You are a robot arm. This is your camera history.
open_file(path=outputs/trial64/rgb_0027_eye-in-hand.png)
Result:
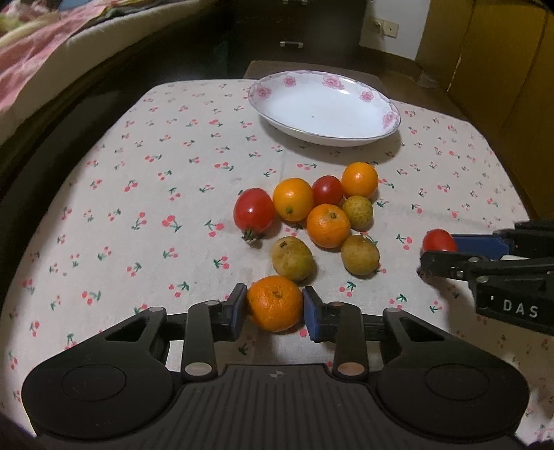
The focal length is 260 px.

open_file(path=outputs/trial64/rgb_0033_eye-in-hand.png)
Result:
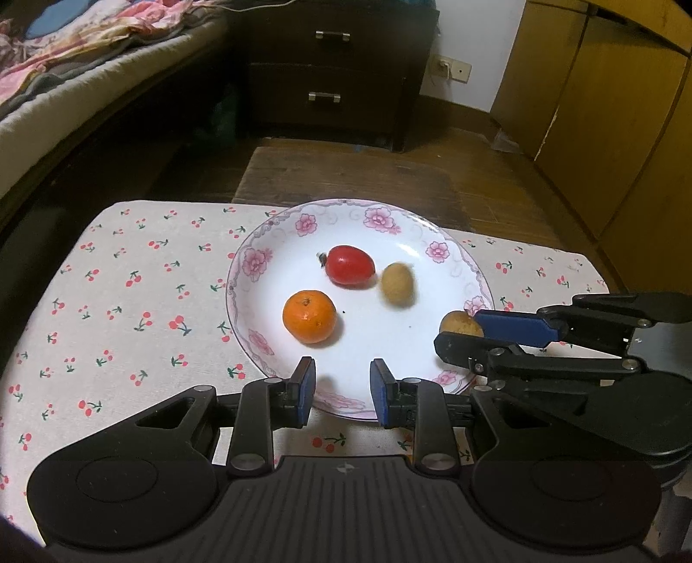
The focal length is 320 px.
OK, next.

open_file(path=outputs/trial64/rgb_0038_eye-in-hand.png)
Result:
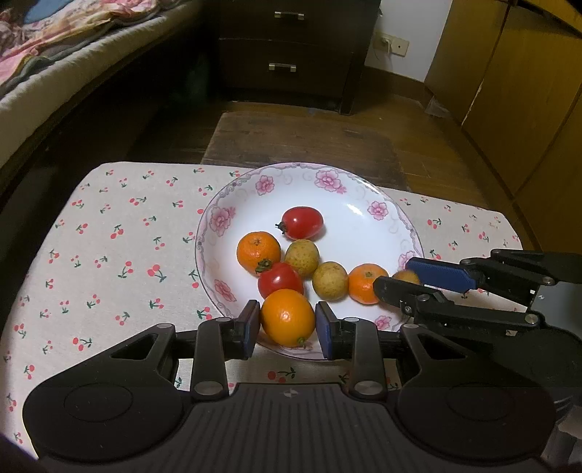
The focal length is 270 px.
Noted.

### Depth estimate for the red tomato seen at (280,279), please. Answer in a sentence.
The depth of the red tomato seen at (280,279) is 17.7 cm.

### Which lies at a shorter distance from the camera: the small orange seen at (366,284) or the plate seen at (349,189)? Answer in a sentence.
In the comparison between the small orange seen at (366,284) and the plate seen at (349,189), the closer to the camera is the small orange.

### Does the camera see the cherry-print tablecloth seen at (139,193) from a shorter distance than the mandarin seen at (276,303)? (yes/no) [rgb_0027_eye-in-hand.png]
No

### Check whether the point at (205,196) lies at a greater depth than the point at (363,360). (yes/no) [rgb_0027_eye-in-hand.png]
Yes

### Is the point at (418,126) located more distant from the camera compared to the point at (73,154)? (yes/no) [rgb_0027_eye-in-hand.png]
Yes

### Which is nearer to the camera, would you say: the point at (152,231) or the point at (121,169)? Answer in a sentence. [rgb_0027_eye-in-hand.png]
Out of the point at (152,231) and the point at (121,169), closest to the camera is the point at (152,231).

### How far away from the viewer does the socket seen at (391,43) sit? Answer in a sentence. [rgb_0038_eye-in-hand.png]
In camera coordinates, the socket seen at (391,43) has a depth of 96.6 cm.

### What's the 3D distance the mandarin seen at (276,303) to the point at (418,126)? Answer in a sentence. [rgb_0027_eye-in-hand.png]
In the real scene, the mandarin seen at (276,303) and the point at (418,126) are separated by 34.3 cm, point to point.

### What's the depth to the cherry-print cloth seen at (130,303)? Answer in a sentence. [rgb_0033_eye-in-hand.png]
The distance between the lens and the cherry-print cloth seen at (130,303) is 21.1 cm.

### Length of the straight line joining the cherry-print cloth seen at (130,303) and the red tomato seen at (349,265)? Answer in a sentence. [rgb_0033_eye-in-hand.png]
The cherry-print cloth seen at (130,303) and the red tomato seen at (349,265) sit about 17.3 cm from each other.

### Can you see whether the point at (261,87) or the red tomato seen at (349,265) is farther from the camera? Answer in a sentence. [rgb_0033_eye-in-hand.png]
For the point at (261,87) versus the red tomato seen at (349,265), the deeper object is the point at (261,87).

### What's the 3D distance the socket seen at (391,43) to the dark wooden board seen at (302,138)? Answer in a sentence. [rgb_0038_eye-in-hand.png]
The real-world distance between the socket seen at (391,43) and the dark wooden board seen at (302,138) is approximately 111.4 cm.

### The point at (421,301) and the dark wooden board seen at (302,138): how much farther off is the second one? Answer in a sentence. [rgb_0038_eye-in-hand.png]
The depth of the dark wooden board seen at (302,138) minus the depth of the point at (421,301) comes out to 23.5 cm.

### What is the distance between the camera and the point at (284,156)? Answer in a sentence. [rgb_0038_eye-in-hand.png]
The point at (284,156) sits 33.9 cm from the camera.

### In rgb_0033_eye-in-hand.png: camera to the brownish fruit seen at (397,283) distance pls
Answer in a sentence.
From where the picture was taken, the brownish fruit seen at (397,283) is about 22.3 cm away.

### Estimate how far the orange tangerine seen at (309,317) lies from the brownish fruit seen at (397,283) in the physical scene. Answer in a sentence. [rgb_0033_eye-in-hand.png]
As the crow flies, the brownish fruit seen at (397,283) to the orange tangerine seen at (309,317) is 6.8 cm.

